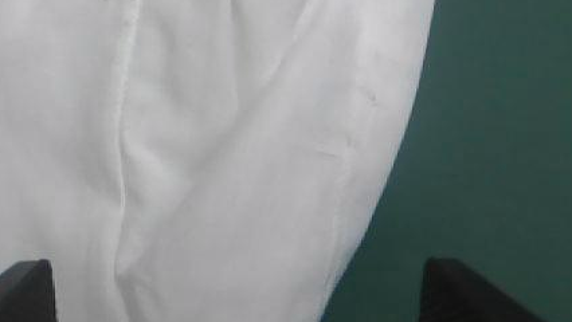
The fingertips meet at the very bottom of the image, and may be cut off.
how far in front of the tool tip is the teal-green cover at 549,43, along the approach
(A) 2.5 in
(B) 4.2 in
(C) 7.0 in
(B) 4.2 in
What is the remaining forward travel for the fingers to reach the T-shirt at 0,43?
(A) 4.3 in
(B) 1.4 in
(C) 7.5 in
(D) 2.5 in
(A) 4.3 in
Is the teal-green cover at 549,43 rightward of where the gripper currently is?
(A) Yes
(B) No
(A) Yes
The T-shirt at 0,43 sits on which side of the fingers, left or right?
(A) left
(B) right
(A) left
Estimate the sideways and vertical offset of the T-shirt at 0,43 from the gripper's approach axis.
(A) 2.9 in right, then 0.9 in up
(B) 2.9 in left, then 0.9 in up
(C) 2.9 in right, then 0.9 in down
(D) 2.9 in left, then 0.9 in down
(B) 2.9 in left, then 0.9 in up
